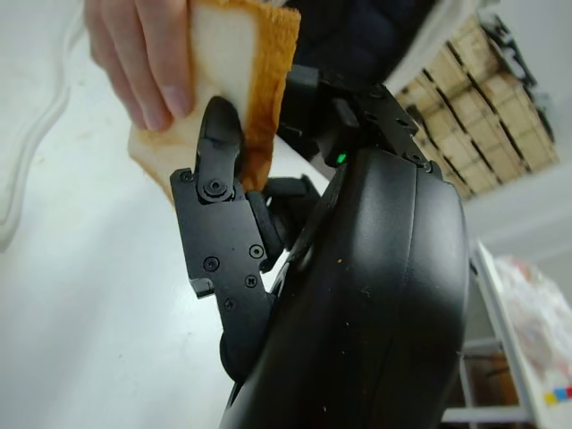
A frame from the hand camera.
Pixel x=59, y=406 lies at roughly 174mm from the camera.
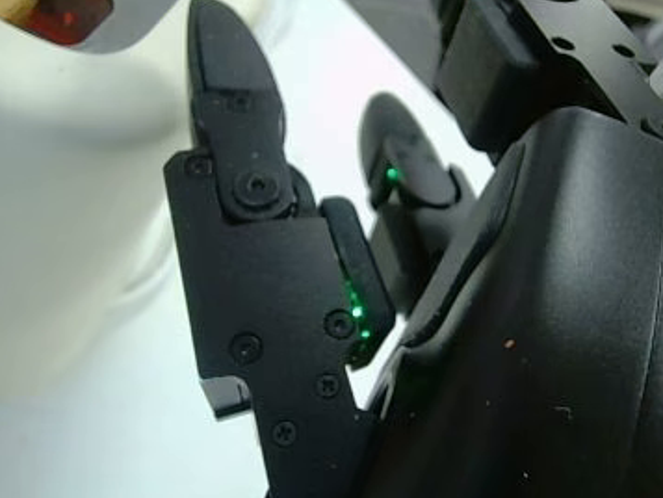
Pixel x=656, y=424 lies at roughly 54mm from the camera.
